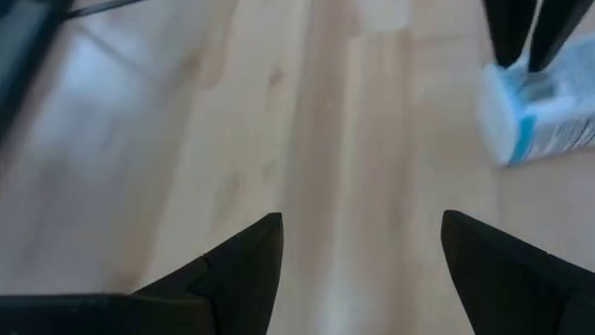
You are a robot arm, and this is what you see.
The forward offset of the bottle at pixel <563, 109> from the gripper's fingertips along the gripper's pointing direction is 43 millimetres.
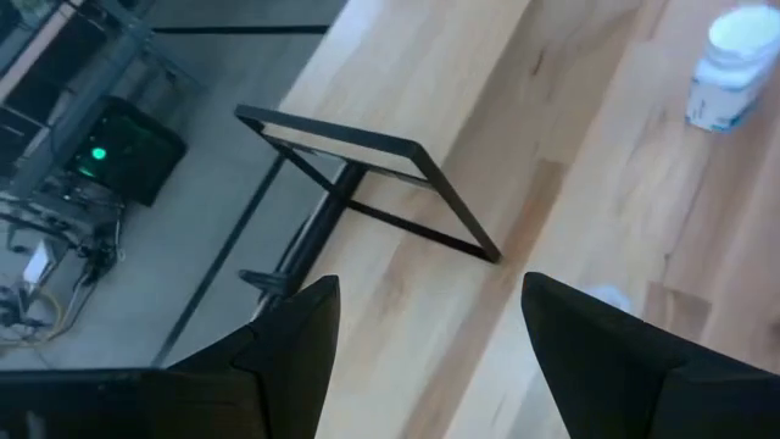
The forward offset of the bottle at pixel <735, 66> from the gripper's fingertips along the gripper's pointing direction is 193 millimetres.
